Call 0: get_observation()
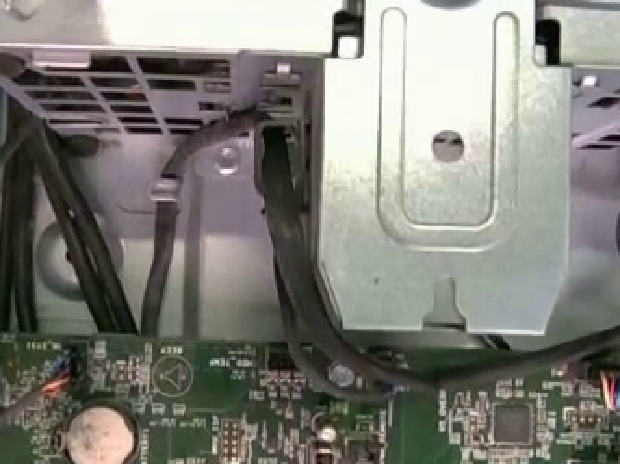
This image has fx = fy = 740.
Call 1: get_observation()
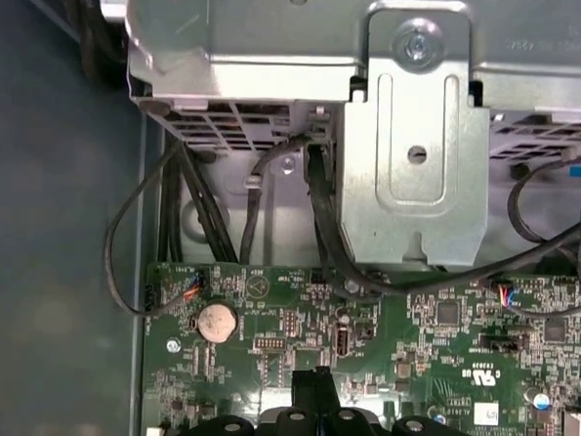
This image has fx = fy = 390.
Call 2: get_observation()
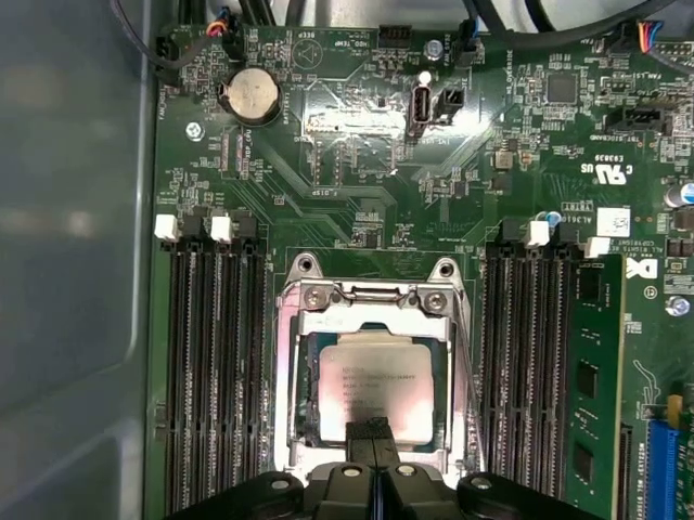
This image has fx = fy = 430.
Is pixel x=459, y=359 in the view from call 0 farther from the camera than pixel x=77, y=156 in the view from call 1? Yep
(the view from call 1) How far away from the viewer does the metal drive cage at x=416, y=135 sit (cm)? Roughly 12.7 centimetres
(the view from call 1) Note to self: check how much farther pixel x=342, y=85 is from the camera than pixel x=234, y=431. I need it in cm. Roughly 3.8 centimetres
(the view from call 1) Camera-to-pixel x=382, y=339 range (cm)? Roughly 20.5 centimetres
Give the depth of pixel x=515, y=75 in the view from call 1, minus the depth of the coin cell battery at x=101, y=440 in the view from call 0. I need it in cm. -7.8 centimetres
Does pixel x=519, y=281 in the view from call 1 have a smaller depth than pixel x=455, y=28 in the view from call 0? Nope
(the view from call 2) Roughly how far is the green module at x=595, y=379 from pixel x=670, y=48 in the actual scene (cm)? Roughly 13.5 centimetres
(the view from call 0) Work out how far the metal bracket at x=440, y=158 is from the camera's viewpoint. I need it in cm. Roughly 14.6 centimetres
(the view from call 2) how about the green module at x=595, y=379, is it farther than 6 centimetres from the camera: Yep
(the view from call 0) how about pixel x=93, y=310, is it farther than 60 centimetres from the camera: Nope
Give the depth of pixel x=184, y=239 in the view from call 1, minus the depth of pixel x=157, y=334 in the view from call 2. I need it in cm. 5.4 centimetres
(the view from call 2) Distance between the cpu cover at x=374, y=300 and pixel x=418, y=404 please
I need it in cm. Roughly 4.3 centimetres
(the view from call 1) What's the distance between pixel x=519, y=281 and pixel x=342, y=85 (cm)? Roughly 15.3 centimetres
